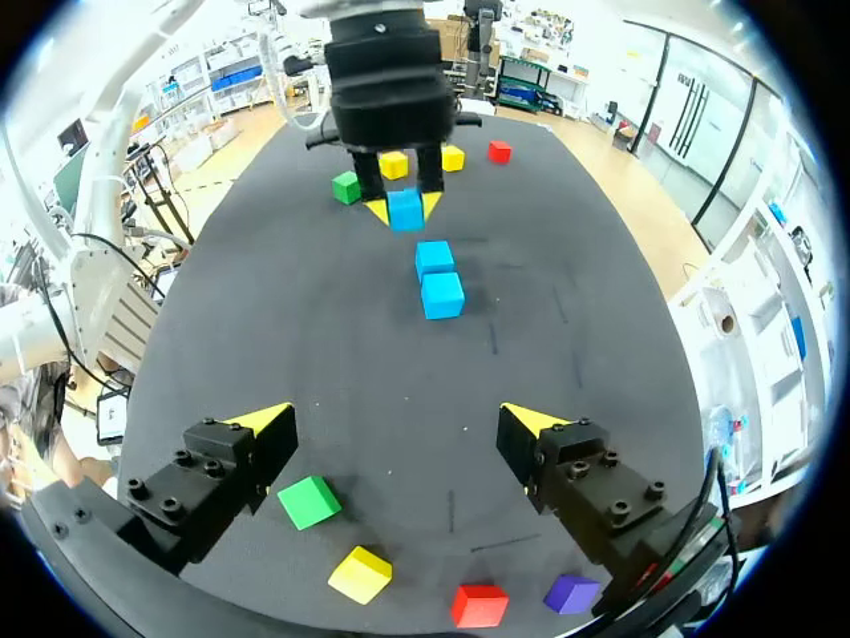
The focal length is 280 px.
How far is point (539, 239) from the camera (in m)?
0.32
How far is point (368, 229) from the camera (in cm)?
31.6
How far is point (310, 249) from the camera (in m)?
0.30
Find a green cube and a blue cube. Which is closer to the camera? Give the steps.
Green cube: pixel (308, 501), depth ≈ 14.2 cm
Blue cube: pixel (444, 298), depth ≈ 23.1 cm
Compare the depths: 14.2 < 23.1
Answer: green cube
